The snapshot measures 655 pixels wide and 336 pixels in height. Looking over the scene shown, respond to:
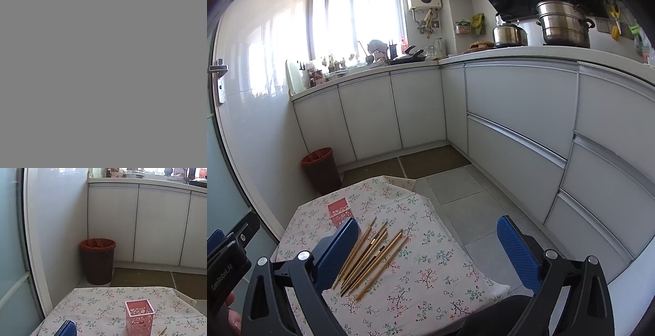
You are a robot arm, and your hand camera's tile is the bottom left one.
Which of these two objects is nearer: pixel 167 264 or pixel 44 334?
pixel 44 334

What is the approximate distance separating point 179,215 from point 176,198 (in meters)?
0.14

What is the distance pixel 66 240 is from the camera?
1.06 m

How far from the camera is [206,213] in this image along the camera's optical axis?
1138 millimetres

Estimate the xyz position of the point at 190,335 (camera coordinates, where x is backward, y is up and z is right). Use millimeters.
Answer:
(-455, -278, 279)

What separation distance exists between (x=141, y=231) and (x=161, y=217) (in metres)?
0.20

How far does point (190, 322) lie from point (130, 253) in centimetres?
95.0

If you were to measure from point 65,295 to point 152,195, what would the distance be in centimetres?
96.0

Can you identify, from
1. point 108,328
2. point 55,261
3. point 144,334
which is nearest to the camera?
point 144,334

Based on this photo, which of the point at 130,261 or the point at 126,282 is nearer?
the point at 126,282

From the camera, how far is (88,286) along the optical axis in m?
1.27

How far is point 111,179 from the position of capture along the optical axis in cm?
122.6

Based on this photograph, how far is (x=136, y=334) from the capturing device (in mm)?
469

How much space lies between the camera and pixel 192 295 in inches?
42.68

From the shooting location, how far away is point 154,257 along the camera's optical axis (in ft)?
4.56

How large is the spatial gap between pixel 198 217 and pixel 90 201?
884mm

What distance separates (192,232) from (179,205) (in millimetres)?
248

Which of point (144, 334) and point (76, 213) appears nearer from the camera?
point (144, 334)

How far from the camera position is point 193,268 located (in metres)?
1.34

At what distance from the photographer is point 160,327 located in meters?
0.51

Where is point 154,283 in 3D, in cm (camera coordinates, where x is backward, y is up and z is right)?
(-125.9, -25.0, 39.9)

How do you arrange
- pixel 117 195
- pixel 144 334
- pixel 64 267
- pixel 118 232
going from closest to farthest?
pixel 144 334, pixel 64 267, pixel 117 195, pixel 118 232

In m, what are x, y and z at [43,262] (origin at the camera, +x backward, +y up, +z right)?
(-0.822, -0.045, -0.306)
